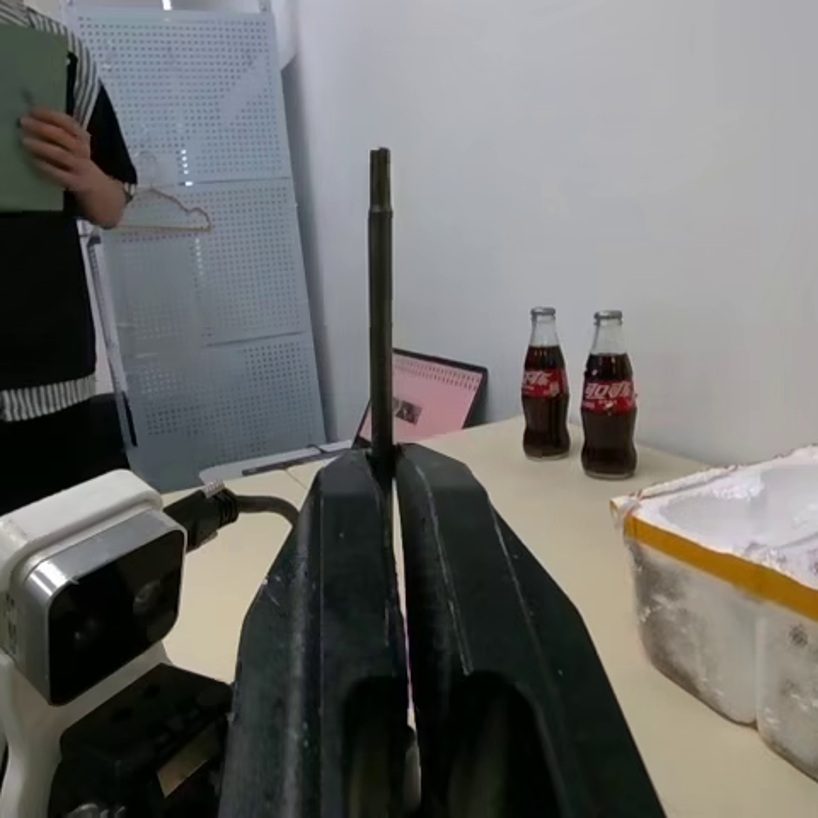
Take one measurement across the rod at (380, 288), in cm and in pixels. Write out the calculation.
Actual size ≈ 4.8 cm
Opposite edges: (380, 149), (380, 455)
Apparent size = 455 - 149 = 306 px
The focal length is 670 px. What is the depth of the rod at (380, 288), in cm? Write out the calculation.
Distance = focal length · actual size / apparent size = 670 · 4.8 / 306 = 10.5 cm
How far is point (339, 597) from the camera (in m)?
0.065
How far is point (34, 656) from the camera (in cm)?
15.1
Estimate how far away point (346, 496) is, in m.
0.079
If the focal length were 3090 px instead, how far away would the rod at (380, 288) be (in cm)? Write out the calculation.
Distance = focal length · actual size / apparent size = 3090 · 4.8 / 306 = 48.5 cm
